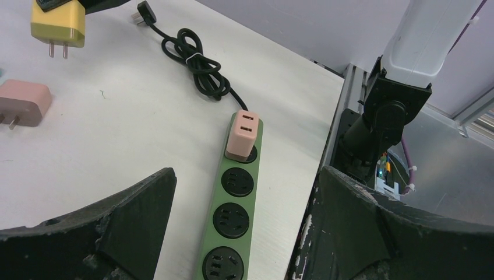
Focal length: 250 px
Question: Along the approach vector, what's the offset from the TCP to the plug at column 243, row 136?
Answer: 9.0 centimeters.

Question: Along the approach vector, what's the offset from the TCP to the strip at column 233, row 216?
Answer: 2.1 centimeters.

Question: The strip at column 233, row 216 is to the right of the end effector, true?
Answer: nope

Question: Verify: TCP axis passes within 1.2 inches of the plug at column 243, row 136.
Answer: nope

